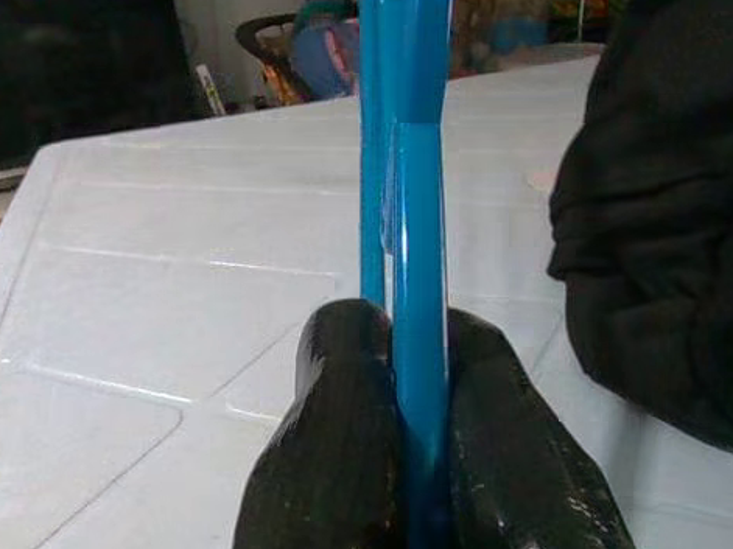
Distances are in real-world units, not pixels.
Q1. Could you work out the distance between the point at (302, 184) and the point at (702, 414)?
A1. 13.3 inches

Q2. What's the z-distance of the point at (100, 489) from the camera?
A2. 8.4 inches

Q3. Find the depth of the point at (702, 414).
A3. 7.9 inches

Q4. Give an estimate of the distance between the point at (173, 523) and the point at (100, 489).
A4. 1.4 inches

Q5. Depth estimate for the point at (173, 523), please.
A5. 7.7 inches

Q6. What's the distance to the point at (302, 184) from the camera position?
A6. 18.8 inches

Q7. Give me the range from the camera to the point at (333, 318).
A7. 3.5 inches

